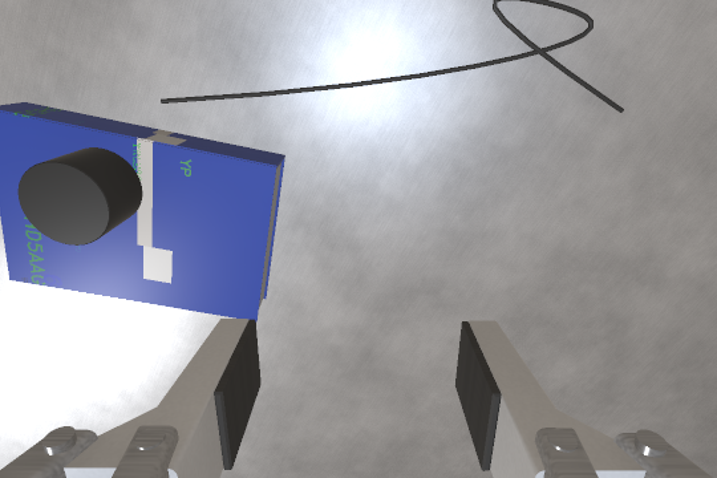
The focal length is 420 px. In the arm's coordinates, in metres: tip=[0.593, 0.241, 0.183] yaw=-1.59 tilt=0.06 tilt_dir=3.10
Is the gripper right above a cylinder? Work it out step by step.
Cylinder: pixel (80, 195)
Where the gripper would land: (361, 166)
Offset right in the picture ≈ -0.163 m
Offset up in the picture ≈ -0.002 m
Picture right, in the arm's axes = (cos(yaw), sin(yaw)) = (cos(-1.59), sin(-1.59)) = (-0.019, -1.000)
Picture up, in the arm's axes = (-sin(yaw), cos(yaw)) = (1.000, -0.019)
Move = offset right * picture right + offset up * picture up = -0.163 * (-0.019, -1.000) + (-0.002) * (1.000, -0.019) = (0.001, 0.163) m
Target = tip + move = (0.593, 0.241) + (0.001, 0.163) = (0.594, 0.404) m
Length of the move = sqrt(0.001^2 + 0.163^2) = 0.163 m
Lined up (within 0.02 m)? 0.163 >= 0.02, so no
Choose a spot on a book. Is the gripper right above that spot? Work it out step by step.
Book: pixel (173, 226)
Where the gripper would land: (361, 166)
Offset right in the picture ≈ -0.131 m
Offset up in the picture ≈ -0.037 m
Picture right, in the arm's axes = (cos(yaw), sin(yaw)) = (cos(-1.59), sin(-1.59)) = (-0.019, -1.000)
Picture up, in the arm's axes = (-sin(yaw), cos(yaw)) = (1.000, -0.019)
Move = offset right * picture right + offset up * picture up = -0.131 * (-0.019, -1.000) + (-0.037) * (1.000, -0.019) = (-0.035, 0.132) m
Target = tip + move = (0.593, 0.241) + (-0.035, 0.132) = (0.558, 0.373) m
Length of the move = sqrt((-0.035)^2 + 0.132^2) = 0.137 m
Lined up (within 0.02 m)? 0.137 >= 0.02, so no
